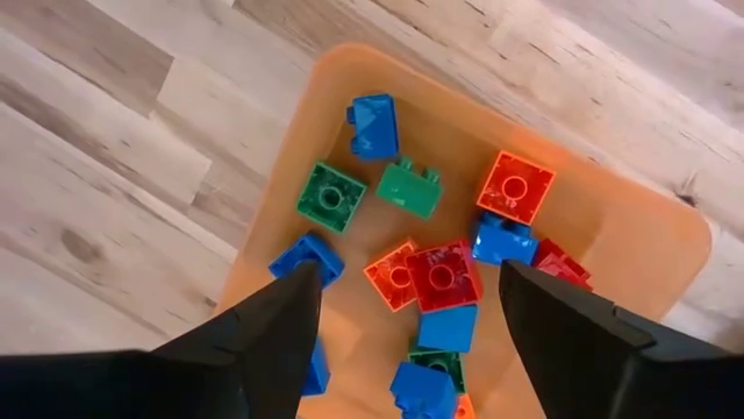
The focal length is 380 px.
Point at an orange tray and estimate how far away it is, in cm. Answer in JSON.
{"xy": [629, 232], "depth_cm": 22.6}
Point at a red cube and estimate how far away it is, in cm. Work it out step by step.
Position in the image: (448, 285)
Edges: (414, 286), (475, 268)
Span in the image = sqrt((475 - 414)^2 + (286 - 268)^2) = 64 px
Real span: about 3.6 cm
Depth = focal length * real span / span in the image = 380 * 3.6 / 64 = 21.4 cm
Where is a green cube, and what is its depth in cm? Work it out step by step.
Position in the image: (331, 196)
Edges: (306, 185), (354, 210)
Span in the image = sqrt((354 - 306)^2 + (210 - 185)^2) = 54 px
Real span: about 3.2 cm
Depth = focal length * real span / span in the image = 380 * 3.2 / 54 = 22.5 cm
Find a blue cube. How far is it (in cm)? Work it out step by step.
Position in the image: (370, 112)
Edges: (369, 95), (376, 159)
Span in the image = sqrt((376 - 369)^2 + (159 - 95)^2) = 64 px
Real span: about 3.3 cm
Depth = focal length * real span / span in the image = 380 * 3.3 / 64 = 19.6 cm
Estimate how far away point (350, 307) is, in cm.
25.6
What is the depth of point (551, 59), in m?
0.21
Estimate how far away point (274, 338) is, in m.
0.07
